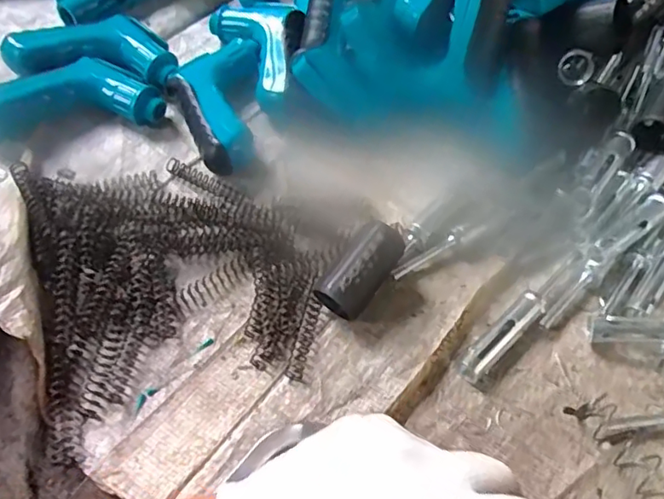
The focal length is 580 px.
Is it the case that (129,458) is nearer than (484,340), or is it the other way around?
(129,458)

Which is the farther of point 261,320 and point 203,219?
point 203,219

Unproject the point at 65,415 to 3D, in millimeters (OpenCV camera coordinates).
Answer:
(-156, 97, 331)

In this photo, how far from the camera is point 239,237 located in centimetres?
41.3

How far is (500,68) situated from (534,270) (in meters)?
0.157

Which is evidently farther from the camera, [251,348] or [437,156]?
[437,156]

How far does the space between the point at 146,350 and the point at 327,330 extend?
118 millimetres

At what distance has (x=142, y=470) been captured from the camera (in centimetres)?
32.5

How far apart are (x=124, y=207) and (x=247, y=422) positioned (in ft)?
0.595

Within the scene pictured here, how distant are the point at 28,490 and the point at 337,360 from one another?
0.191 meters

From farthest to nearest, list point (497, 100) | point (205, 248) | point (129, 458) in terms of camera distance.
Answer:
point (497, 100), point (205, 248), point (129, 458)

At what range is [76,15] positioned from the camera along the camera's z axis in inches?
20.58

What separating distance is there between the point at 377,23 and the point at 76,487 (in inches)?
15.47

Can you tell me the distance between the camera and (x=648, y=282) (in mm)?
400

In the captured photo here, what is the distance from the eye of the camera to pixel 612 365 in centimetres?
38.2

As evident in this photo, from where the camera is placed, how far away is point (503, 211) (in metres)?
0.441

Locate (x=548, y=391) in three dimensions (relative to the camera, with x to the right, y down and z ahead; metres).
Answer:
(0.138, 0.091, 0.369)

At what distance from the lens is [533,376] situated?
374 millimetres

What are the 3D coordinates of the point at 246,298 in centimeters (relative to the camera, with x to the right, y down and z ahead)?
(-5.9, 3.3, 39.3)

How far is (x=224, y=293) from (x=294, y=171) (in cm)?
12.4

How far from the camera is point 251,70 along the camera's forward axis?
507 millimetres

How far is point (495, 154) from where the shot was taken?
1.482 ft

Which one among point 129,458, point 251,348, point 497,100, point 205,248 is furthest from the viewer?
point 497,100
